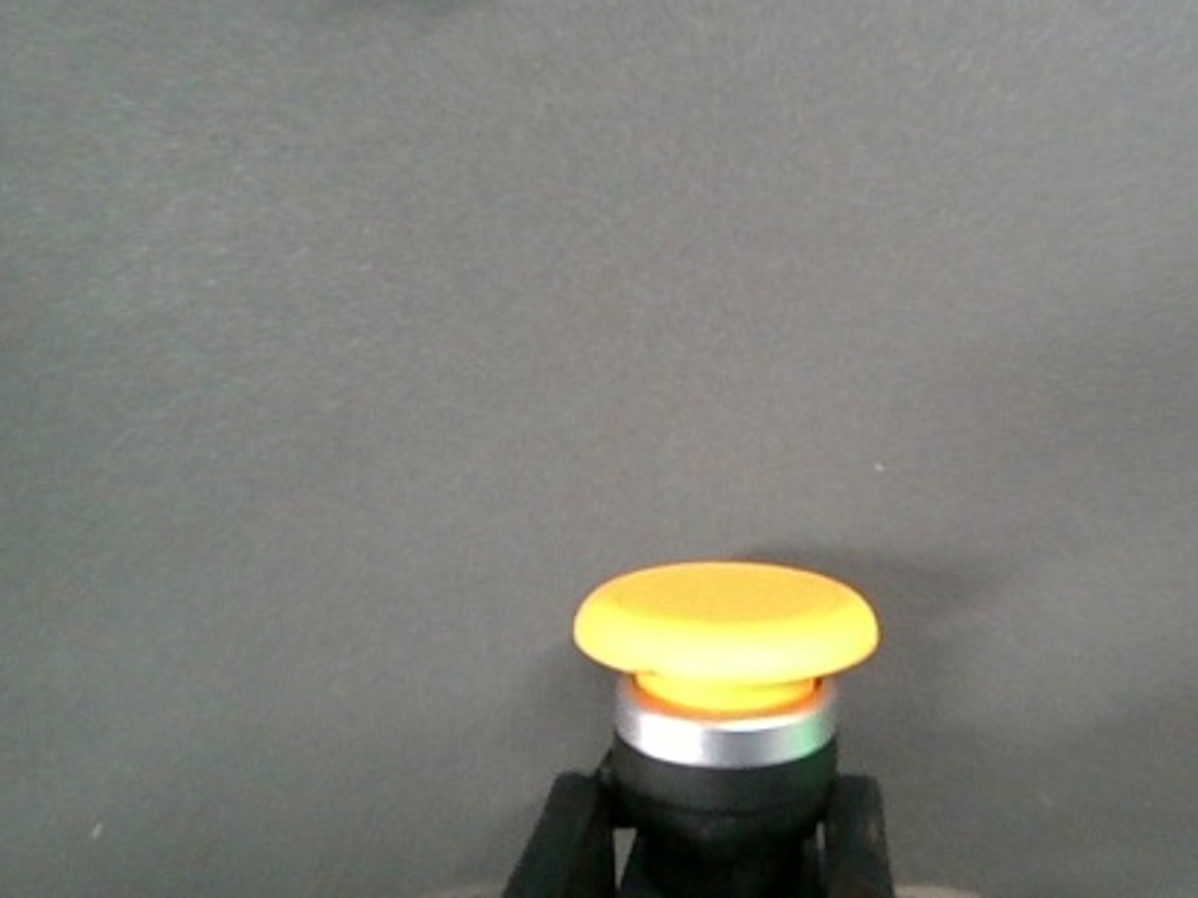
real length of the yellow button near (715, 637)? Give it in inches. 1.5
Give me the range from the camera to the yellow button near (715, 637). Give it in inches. 5.4
